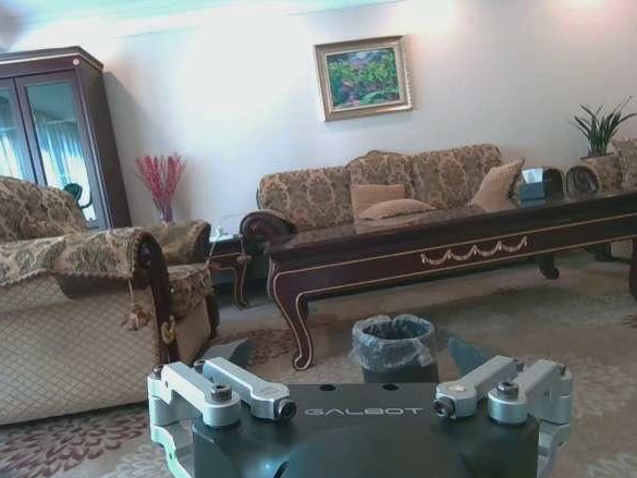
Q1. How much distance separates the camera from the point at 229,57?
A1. 144.9 inches

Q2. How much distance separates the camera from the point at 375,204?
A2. 133.5 inches

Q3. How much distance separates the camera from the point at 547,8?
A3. 149.8 inches

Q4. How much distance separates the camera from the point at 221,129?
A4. 146.4 inches

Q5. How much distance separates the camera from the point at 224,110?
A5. 146.0 inches

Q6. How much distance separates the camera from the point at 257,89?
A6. 146.2 inches

